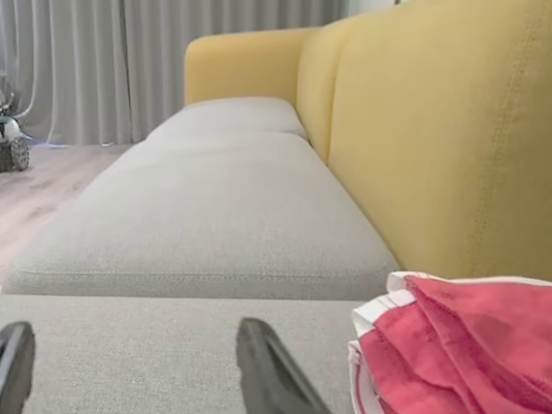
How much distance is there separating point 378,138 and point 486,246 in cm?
44.2

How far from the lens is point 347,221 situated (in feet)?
2.744

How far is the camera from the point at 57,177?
9.019 ft

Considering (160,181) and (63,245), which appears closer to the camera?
(63,245)

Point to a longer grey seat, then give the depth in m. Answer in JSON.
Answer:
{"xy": [209, 210], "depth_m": 0.812}

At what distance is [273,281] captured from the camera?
0.666 meters

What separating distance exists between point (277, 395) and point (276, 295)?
588 millimetres

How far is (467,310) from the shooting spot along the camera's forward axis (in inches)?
10.54

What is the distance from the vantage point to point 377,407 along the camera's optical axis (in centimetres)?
30.0

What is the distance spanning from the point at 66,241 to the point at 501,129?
544mm

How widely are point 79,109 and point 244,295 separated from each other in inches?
140.67

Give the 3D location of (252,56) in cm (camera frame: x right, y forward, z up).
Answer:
(-14.1, 290.2, 78.3)

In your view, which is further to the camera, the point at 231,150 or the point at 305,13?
the point at 305,13

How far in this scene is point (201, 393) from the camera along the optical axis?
330 mm

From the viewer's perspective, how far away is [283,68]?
2.886 metres

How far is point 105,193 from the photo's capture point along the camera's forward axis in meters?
0.938

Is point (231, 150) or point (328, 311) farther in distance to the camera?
point (231, 150)

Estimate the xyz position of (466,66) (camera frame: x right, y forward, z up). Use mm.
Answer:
(201, 668, 150)
